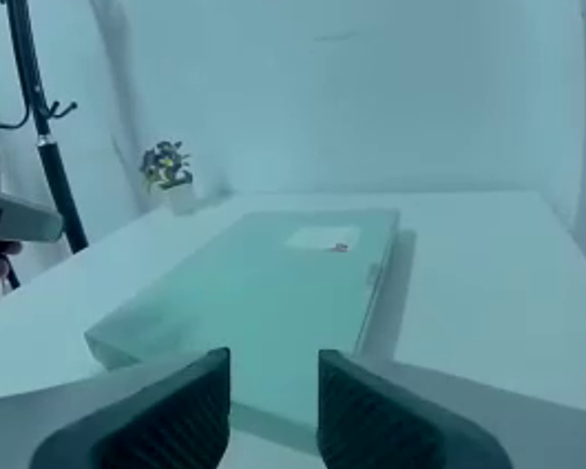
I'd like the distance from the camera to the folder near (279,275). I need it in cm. 34.7 cm, roughly.
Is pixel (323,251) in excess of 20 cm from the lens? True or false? True
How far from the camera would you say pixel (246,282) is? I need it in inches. Approximately 13.6 in.
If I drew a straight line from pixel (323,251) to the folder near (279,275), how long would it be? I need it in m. Around 0.060 m.
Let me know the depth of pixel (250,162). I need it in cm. About 71.0 cm.
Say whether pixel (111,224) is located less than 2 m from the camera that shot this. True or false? True
